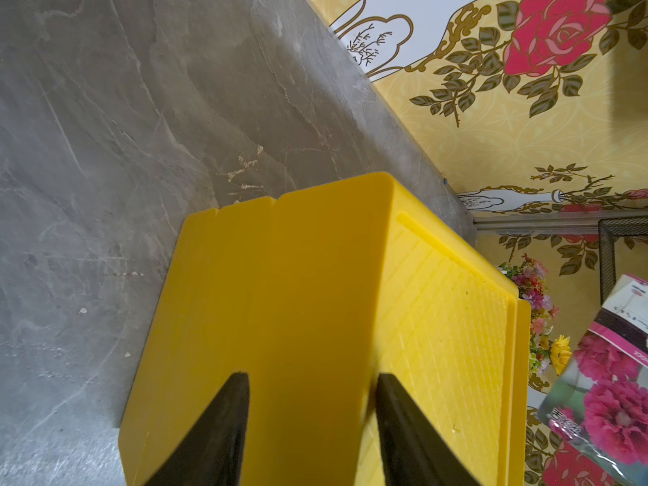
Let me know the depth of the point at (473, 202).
I'd say 81 cm.
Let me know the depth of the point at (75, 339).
I'd say 20 cm.
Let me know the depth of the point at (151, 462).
I'd say 16 cm.
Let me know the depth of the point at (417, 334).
I'd say 11 cm.
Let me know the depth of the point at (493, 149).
I'd say 59 cm.
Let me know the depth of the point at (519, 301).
I'd say 23 cm.
